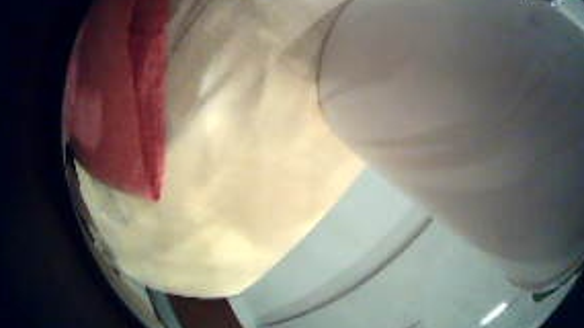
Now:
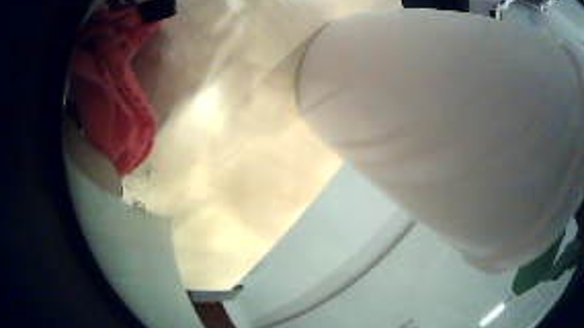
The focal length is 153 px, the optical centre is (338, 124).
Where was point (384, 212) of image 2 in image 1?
[399, 213]
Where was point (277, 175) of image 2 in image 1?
[290, 185]
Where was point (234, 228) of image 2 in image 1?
[241, 242]
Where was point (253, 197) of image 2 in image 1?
[262, 211]
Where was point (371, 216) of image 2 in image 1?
[384, 215]
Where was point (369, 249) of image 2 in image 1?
[381, 249]
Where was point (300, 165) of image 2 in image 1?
[317, 171]
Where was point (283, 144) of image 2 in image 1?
[298, 149]
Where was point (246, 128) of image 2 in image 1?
[251, 131]
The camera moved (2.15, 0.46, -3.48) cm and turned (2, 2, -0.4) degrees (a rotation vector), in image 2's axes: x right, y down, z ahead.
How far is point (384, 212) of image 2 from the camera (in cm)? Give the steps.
Match in image 1: (399, 213)
Lens distortion: too large to triangulate
Depth by eye ≈ 56.2 cm
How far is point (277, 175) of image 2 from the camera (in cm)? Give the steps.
Match in image 1: (290, 185)
Lens distortion: small
Without the rotation = (290, 185) rotated by (-2, -2, 0.4) degrees = (283, 192)
Shift in y = 192 - 175 = 17 px
Pixels from centre = 192 - 124 = 68 px
Depth = (focal length * move down - pixels from centre * move ahead) / shift = (153 * 0.46 - 68 * (-3.48)) / 17 = (70.38 - (-236.64)) / 17 = 307.02 / 17 = 18.1 cm
